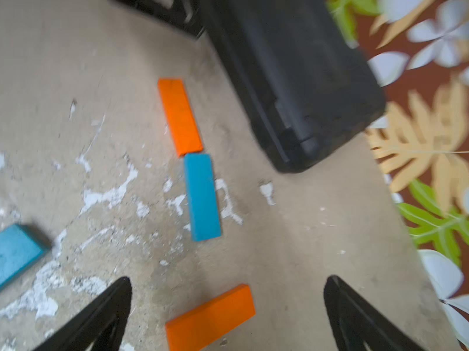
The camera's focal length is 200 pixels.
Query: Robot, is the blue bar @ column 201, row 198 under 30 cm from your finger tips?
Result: yes
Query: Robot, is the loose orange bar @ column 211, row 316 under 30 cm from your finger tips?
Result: yes
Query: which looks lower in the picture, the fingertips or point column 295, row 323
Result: point column 295, row 323
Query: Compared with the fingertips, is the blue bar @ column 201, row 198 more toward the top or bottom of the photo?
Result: top
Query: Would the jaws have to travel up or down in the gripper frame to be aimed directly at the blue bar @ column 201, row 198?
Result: down
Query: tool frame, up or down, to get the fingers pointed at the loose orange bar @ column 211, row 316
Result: down
